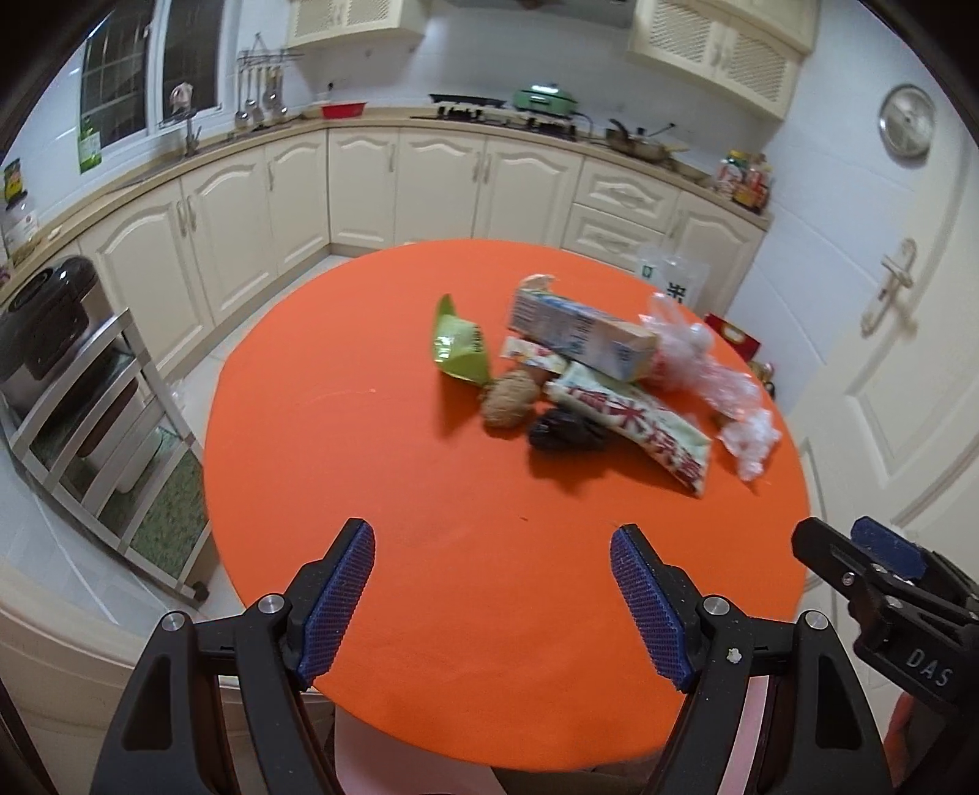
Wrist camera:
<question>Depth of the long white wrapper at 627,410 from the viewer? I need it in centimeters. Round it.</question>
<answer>30 centimeters.</answer>
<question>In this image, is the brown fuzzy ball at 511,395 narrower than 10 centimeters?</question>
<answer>Yes.</answer>
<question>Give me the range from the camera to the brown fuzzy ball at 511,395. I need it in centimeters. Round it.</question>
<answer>31 centimeters.</answer>
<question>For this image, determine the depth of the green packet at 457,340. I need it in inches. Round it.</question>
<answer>12 inches.</answer>
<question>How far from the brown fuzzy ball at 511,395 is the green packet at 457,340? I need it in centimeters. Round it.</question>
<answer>6 centimeters.</answer>
